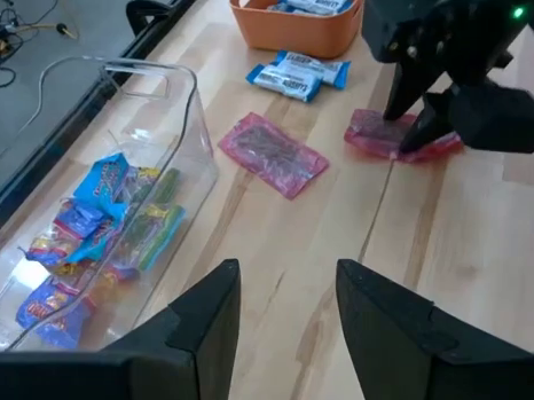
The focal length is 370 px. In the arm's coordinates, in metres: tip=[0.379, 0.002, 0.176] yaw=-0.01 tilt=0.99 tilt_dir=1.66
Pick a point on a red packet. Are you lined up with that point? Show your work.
Red packet: pixel (287, 164)
Spot straight below the gripper: (311, 392)
Error right in the picture ≈ -0.006 m
Error up in the picture ≈ 0.200 m
Picture right, in the arm's axes = (cos(yaw), sin(yaw)) = (cos(-0.01), sin(-0.01)) = (1.000, -0.010)
Picture up, in the arm's axes = (-sin(yaw), cos(yaw)) = (0.010, 1.000)
Move = error right × picture right + error up × picture up = -0.006 × (1.000, -0.010) + 0.200 × (0.010, 1.000) = (-0.004, 0.200) m
Target = tip + move = (0.379, 0.002) + (-0.004, 0.200) = (0.375, 0.202) m
Length of the move = √((-0.004)² + 0.200²) = 0.200 m
Lined up (within 0.02 m)? 0.200 ≥ 0.02, so no
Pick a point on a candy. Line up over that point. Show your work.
Candy: pixel (332, 72)
Spot straight below the gripper: (311, 392)
Error right in the picture ≈ 0.052 m
Error up in the picture ≈ 0.315 m
Picture right, in the arm's axes = (cos(yaw), sin(yaw)) = (cos(-0.01), sin(-0.01)) = (1.000, -0.010)
Picture up, in the arm's axes = (-sin(yaw), cos(yaw)) = (0.010, 1.000)
Move = error right × picture right + error up × picture up = 0.052 × (1.000, -0.010) + 0.315 × (0.010, 1.000) = (0.055, 0.314) m
Target = tip + move = (0.379, 0.002) + (0.055, 0.314) = (0.434, 0.316) m
Length of the move = √(0.055² + 0.314²) = 0.319 m
Lined up to begin with (within 0.02 m)? 0.319 ≥ 0.02, so no
